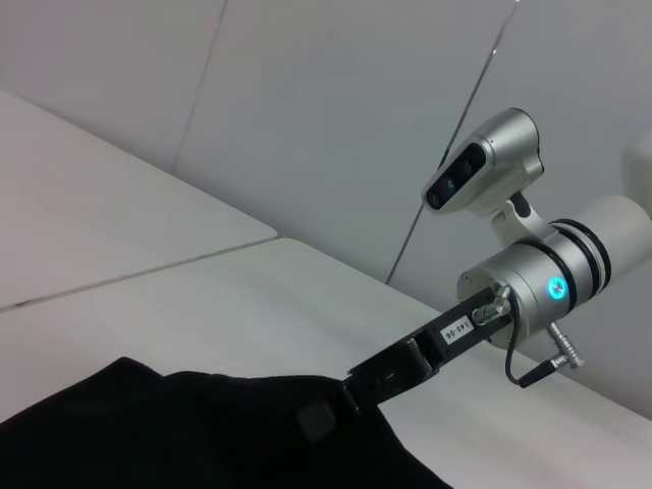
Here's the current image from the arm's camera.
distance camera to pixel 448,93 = 792 mm.
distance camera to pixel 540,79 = 753 mm.
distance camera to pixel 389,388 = 387 mm.
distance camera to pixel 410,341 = 386 mm.
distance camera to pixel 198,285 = 608 mm.
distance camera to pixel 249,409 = 410 mm.
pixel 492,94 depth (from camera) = 774 mm.
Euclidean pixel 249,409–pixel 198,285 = 221 mm.
